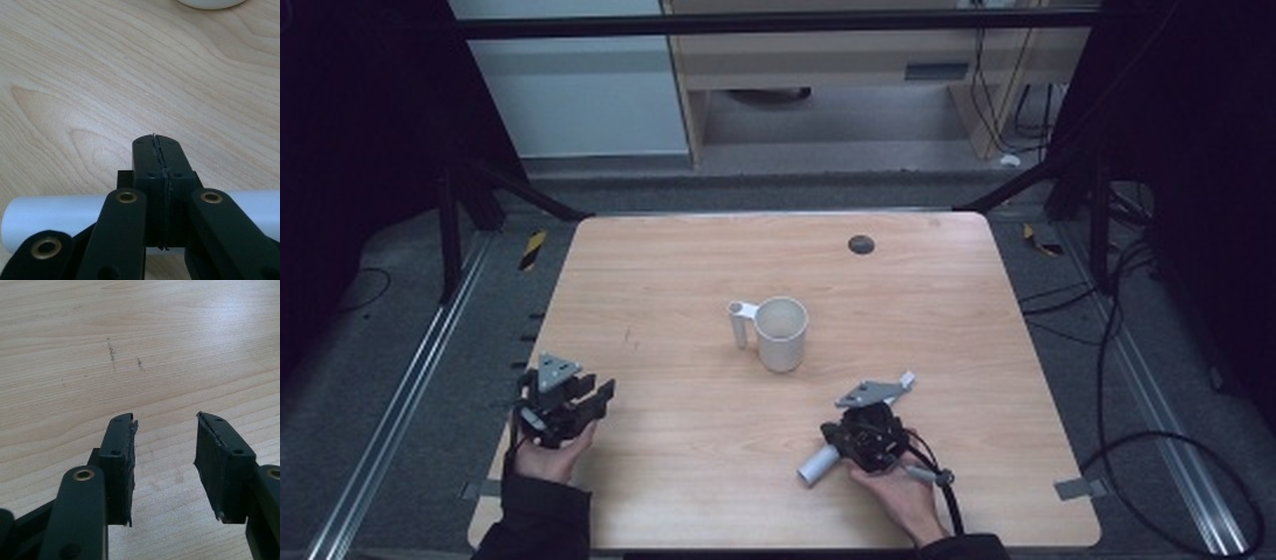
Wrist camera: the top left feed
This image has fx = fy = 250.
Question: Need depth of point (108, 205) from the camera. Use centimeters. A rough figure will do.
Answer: 7 cm

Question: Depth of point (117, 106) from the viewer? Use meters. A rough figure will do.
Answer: 0.15 m

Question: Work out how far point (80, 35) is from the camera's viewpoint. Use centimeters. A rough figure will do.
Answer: 18 cm

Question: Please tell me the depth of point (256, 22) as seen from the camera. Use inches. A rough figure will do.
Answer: 6 in

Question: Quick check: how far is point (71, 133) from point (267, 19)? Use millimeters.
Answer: 142 mm

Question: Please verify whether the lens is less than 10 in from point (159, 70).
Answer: yes

